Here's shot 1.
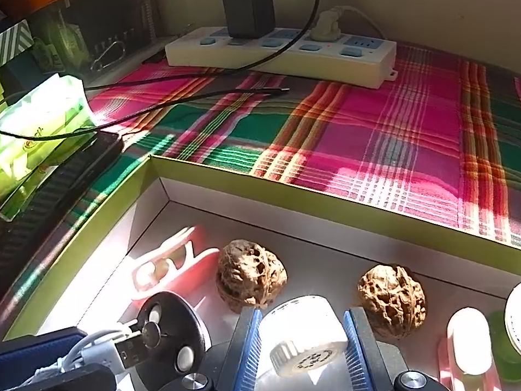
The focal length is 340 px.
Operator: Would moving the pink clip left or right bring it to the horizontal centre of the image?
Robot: right
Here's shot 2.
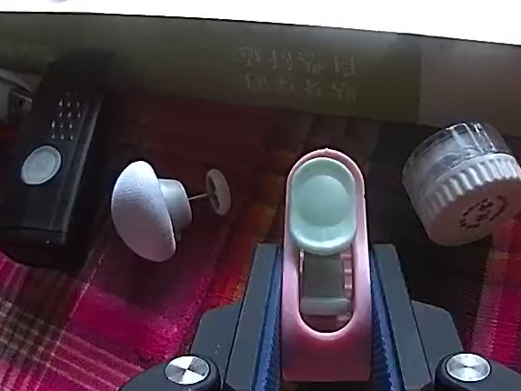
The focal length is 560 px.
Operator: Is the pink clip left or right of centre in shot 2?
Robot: right
